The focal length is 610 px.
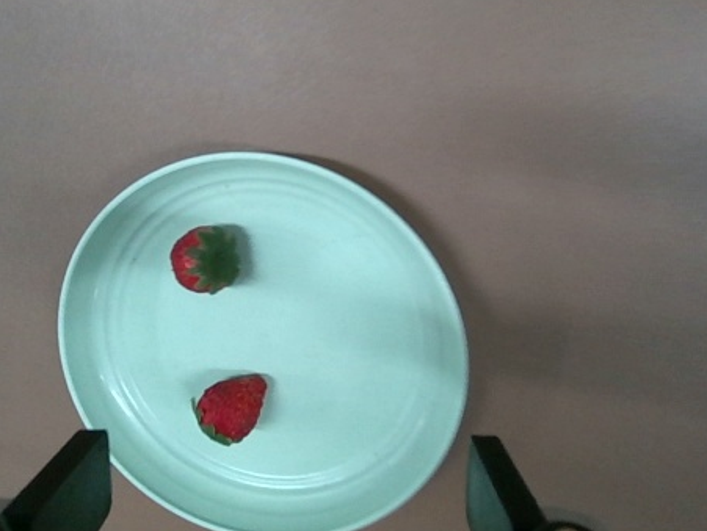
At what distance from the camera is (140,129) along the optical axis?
287 millimetres

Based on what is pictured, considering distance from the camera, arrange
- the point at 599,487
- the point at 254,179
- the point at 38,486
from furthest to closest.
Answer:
1. the point at 599,487
2. the point at 254,179
3. the point at 38,486

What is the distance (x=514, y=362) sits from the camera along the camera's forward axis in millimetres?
295

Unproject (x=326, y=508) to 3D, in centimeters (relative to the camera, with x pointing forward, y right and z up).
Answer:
(31.4, -1.4, -12.4)

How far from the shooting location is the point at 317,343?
30.0cm

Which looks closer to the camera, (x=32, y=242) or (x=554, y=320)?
(x=554, y=320)

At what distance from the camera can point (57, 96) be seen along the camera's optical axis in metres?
0.288

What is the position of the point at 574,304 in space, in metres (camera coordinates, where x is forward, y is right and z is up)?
(0.283, 0.101, -0.018)

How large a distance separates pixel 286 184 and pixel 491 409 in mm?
148

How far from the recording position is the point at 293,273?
292 millimetres

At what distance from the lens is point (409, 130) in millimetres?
271

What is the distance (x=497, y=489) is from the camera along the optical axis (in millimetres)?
127

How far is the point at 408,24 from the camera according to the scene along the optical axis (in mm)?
258

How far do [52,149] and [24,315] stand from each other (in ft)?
0.313

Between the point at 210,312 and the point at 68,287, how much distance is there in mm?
69

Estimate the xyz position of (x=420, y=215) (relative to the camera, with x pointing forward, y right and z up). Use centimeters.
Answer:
(28.1, 3.1, 2.3)

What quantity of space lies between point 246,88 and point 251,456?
18.8cm

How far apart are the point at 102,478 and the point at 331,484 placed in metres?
0.185

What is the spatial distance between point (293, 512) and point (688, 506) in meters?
0.194

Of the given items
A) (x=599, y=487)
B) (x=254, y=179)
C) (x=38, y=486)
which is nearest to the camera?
(x=38, y=486)

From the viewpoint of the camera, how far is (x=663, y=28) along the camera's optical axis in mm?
247

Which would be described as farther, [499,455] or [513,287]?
[513,287]

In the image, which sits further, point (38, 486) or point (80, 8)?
point (80, 8)
